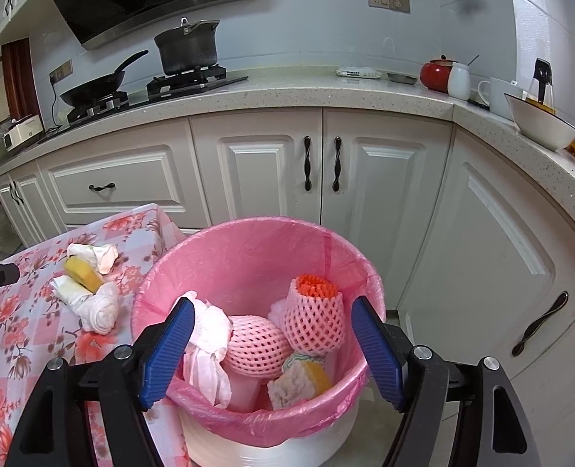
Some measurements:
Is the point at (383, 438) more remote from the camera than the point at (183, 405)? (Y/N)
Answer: Y
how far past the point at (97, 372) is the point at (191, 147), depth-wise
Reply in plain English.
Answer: 49.3cm more distance.
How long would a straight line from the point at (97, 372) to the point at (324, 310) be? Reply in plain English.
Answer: They're about 23.8cm apart.
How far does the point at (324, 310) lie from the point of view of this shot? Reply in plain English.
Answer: 27.0cm, roughly.
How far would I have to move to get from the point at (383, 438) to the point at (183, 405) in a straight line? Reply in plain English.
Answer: It's about 78.2cm.
